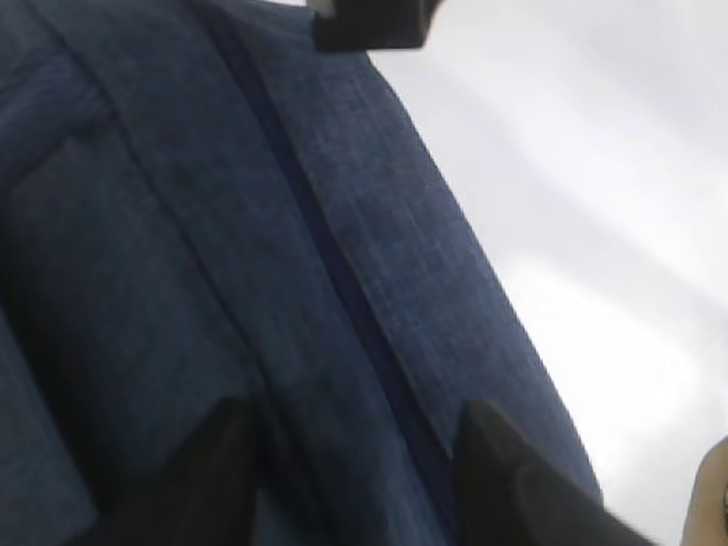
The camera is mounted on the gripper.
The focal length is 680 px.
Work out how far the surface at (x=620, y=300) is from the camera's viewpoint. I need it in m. 0.449
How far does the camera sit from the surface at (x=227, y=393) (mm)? 115
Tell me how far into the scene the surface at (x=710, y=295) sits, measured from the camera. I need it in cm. 48.6
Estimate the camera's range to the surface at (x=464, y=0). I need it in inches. 19.0
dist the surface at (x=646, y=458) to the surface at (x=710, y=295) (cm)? 13.8
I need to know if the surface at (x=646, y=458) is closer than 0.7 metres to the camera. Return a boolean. True
